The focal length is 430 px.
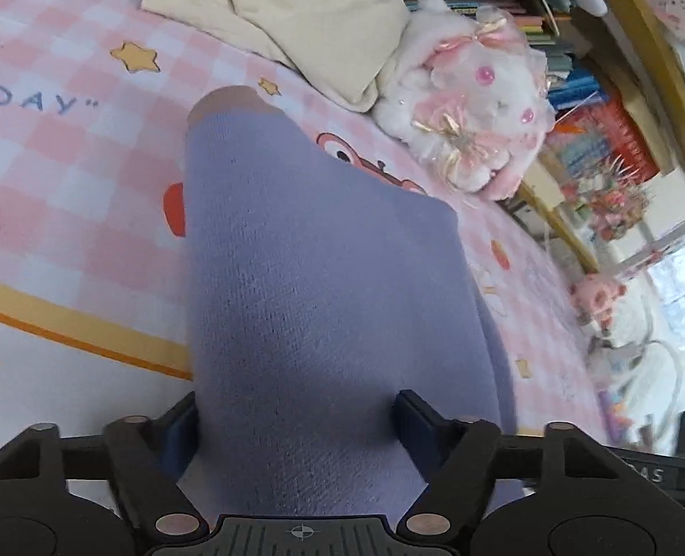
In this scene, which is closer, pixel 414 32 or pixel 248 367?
pixel 248 367

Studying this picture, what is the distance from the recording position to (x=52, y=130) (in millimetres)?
165

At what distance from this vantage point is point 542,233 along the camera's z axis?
60.5cm

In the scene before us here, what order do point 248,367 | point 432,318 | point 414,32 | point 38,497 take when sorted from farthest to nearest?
point 414,32, point 432,318, point 248,367, point 38,497

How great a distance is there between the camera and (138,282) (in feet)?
0.541

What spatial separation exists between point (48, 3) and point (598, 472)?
363 mm

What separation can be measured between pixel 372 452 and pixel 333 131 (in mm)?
272

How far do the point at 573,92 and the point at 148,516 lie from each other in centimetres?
64.8

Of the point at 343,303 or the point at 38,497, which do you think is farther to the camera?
the point at 343,303

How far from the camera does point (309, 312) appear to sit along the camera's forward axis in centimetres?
14.2

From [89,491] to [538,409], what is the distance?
0.373 meters

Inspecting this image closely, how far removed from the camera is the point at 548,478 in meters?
0.071

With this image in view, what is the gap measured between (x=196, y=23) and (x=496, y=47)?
0.264 metres

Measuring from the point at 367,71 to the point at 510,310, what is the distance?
0.881ft

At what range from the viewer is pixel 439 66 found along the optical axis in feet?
1.163

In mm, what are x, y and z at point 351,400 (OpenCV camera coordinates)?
(3, 40, 136)

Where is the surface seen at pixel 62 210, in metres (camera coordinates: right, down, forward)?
(-0.119, -0.030, 0.154)

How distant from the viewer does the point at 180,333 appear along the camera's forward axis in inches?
6.62

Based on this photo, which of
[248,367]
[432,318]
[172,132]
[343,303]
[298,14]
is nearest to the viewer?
[248,367]

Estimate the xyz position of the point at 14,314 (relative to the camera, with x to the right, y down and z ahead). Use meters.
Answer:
(-0.119, 0.012, 0.122)

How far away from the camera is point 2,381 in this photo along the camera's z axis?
10.9cm

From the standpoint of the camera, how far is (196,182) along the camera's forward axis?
0.157 meters
